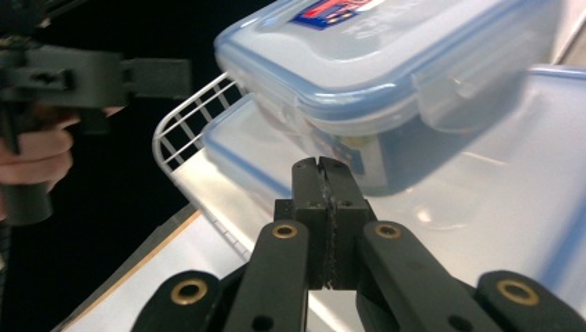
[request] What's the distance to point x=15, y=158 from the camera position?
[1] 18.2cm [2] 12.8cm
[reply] 1
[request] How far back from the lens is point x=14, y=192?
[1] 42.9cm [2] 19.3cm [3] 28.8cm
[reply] 2
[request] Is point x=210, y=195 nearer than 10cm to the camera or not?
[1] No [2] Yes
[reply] 1
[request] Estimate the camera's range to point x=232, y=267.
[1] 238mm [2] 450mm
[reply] 2
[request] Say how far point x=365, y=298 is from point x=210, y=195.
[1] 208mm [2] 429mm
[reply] 1
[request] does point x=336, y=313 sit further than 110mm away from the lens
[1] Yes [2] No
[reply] 1
